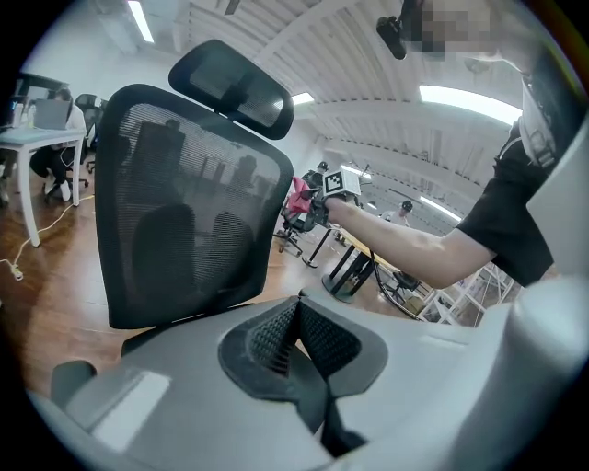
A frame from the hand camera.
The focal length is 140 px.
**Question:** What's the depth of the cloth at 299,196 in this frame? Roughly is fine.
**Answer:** 467 mm.

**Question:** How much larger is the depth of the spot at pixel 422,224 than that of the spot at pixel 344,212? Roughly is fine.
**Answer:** 3373 mm.

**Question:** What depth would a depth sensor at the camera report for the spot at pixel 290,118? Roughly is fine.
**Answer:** 339 mm.

